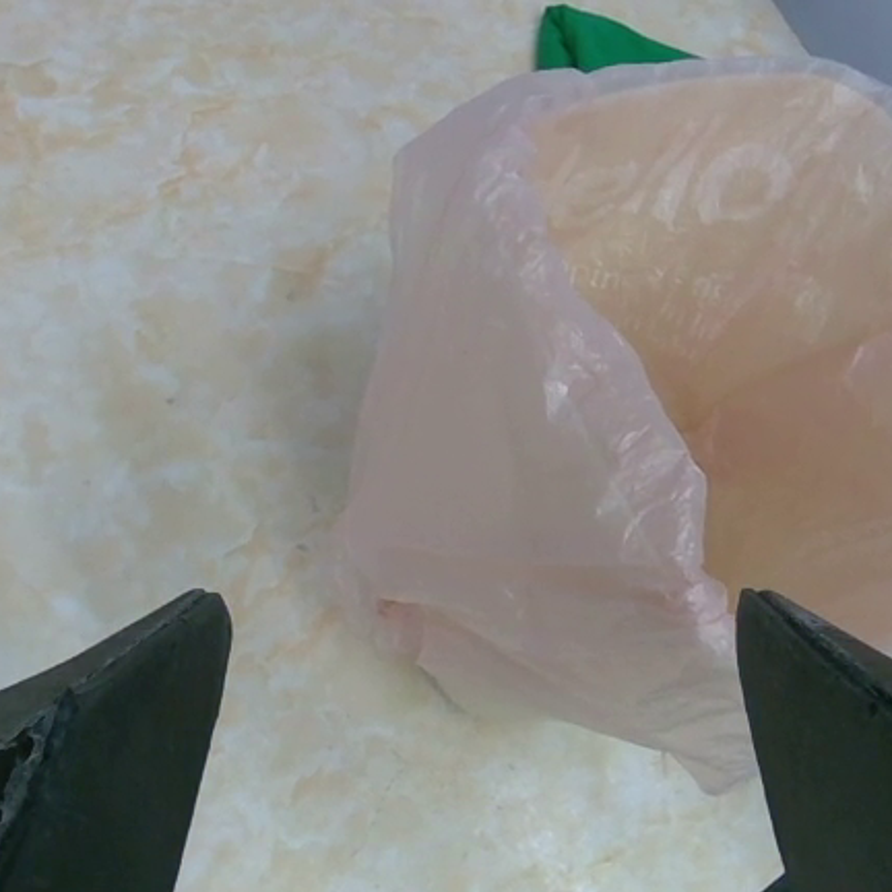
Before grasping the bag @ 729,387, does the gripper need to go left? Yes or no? no
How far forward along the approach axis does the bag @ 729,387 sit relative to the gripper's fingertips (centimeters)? 24.0 centimeters
